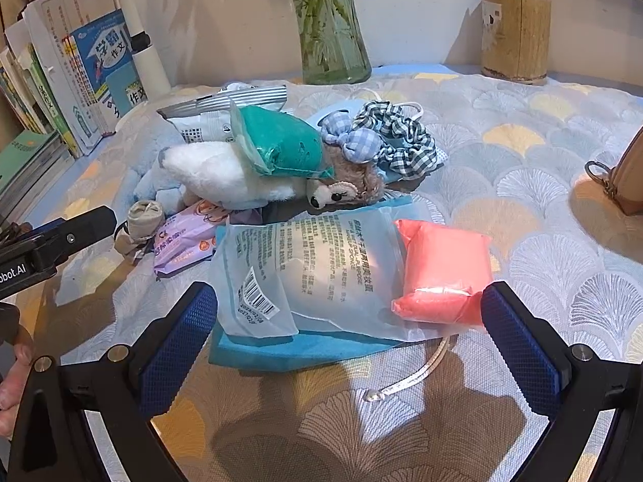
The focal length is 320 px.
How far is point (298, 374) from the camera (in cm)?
13.3
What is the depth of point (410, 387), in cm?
12.1
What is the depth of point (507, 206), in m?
0.193
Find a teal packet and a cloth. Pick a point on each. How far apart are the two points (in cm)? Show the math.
Teal packet: pixel (281, 146), depth ≈ 15.5 cm
Cloth: pixel (415, 160), depth ≈ 20.3 cm
Difference in the image plane ≈ 7.7 cm
Depth difference = 20.3 − 15.5 = 4.8 cm
Distance = √(difference in the image plane² + depth difference²) = √(7.7² + 4.8²) = 9.1 cm
